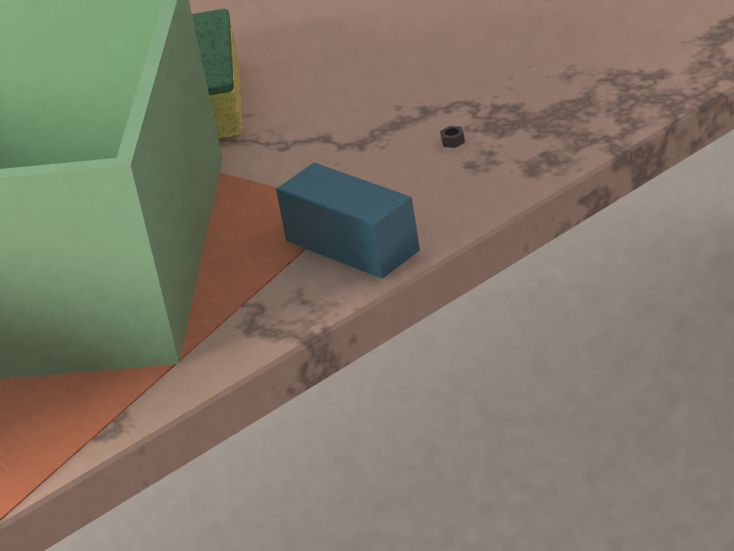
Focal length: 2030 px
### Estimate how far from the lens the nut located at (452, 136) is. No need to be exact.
117 cm

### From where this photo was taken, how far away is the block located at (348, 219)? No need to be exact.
107 cm

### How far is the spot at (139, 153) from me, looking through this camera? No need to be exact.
99 cm

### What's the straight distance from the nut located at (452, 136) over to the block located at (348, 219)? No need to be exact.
13 cm

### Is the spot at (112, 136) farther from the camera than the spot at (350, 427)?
no

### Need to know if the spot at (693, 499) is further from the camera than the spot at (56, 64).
yes

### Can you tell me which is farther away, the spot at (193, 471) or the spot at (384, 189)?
the spot at (193, 471)

